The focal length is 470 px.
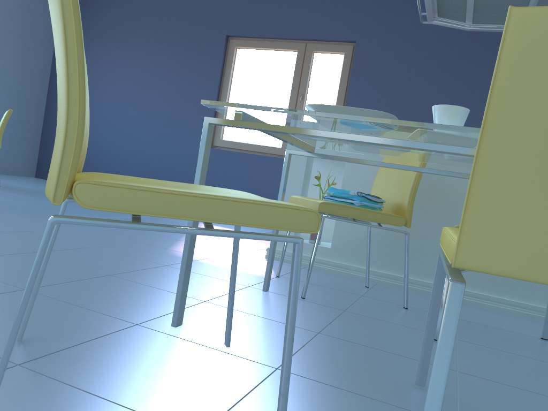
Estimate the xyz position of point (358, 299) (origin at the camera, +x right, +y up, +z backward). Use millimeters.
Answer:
(355, -393, -1988)

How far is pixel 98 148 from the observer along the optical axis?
587 centimetres

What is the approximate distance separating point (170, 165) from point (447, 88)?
308cm

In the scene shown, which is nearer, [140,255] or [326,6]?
[140,255]

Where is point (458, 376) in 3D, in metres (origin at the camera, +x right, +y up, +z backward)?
(0.48, -0.44, -1.23)

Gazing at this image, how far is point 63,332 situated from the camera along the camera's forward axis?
1.08 m

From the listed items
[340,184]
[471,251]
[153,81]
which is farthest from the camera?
[153,81]

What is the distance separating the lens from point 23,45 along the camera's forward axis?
575 cm

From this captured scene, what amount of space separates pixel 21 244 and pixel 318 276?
1336mm

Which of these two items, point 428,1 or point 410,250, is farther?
point 428,1

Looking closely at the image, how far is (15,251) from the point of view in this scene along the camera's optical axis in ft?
5.93

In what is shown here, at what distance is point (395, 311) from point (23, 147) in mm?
5621

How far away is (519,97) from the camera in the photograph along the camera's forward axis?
65 centimetres

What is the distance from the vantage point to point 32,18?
5.80m

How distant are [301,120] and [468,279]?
1.53 metres

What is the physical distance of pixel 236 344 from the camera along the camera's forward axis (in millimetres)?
1190

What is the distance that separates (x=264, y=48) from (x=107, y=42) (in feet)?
6.87

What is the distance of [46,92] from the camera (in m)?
6.17

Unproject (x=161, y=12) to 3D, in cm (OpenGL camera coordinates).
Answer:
(-132, 228, -558)

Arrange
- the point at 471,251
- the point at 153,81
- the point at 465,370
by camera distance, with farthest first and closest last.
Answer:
the point at 153,81, the point at 465,370, the point at 471,251

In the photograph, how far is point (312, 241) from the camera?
260 cm

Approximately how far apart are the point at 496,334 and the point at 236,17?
448 centimetres

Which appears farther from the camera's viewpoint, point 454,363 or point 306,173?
point 306,173
